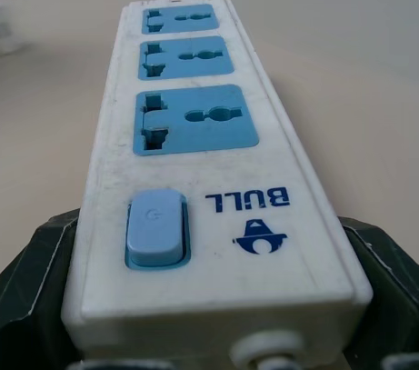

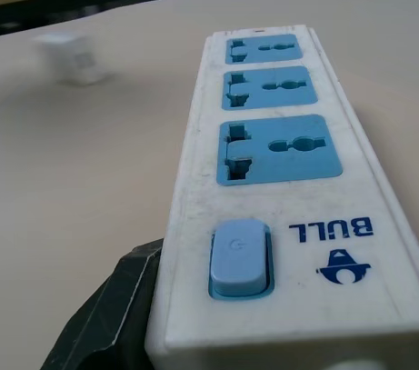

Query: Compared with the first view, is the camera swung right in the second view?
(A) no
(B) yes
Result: (A)
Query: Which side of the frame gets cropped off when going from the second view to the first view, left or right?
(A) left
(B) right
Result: (A)
